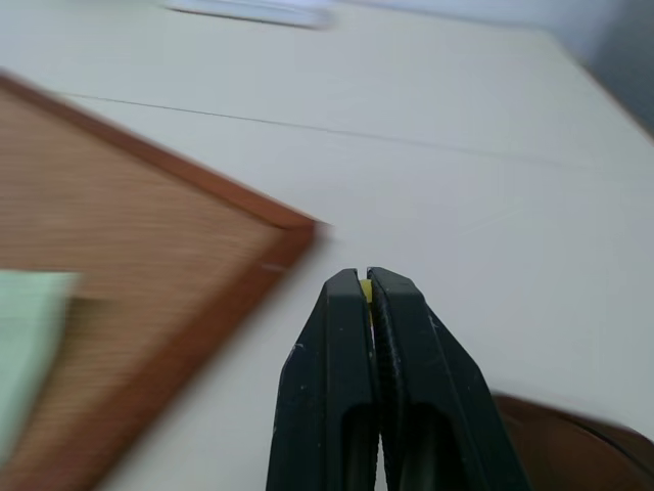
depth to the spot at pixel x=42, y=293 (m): 0.169
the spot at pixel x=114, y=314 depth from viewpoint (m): 0.168
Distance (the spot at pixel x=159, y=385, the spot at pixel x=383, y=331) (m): 0.109
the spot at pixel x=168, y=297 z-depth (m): 0.178
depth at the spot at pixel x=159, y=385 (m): 0.148
